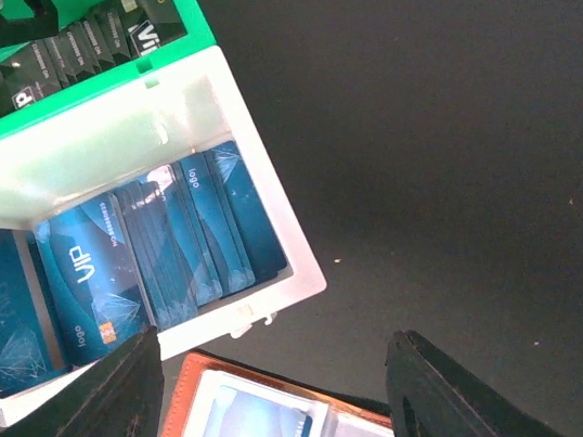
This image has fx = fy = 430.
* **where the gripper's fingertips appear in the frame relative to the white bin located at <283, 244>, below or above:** below
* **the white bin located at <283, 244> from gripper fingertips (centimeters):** 8.0
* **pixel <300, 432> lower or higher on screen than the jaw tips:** lower
